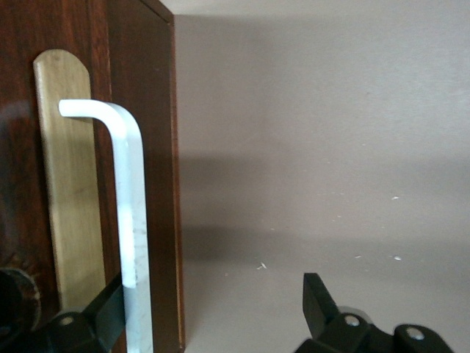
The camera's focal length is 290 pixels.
Before approaching the handle seen at column 134, row 207, how far must I move horizontally and vertically to be lined up?
(1) 4 centimeters right, 5 centimeters up
(2) 4 centimeters left, 5 centimeters down
(3) 4 centimeters left, 5 centimeters up
(4) 4 centimeters right, 5 centimeters down
=> (3)
